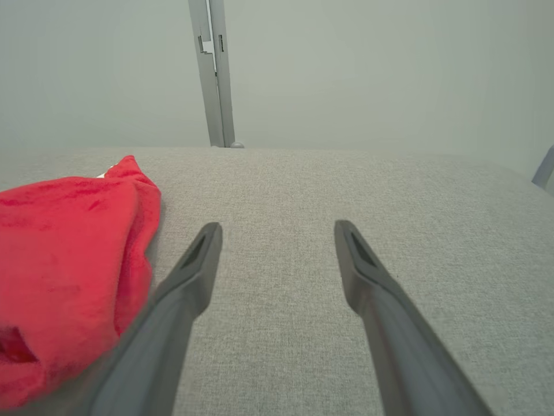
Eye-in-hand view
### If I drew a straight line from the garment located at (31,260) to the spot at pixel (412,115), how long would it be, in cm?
79.5

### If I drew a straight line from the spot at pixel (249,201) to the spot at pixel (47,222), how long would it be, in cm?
17.9

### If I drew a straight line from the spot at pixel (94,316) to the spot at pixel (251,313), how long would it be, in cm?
9.8

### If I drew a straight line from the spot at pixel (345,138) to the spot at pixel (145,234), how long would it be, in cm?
63.3

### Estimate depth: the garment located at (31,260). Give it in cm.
17.2

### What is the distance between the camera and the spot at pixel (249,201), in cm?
30.9

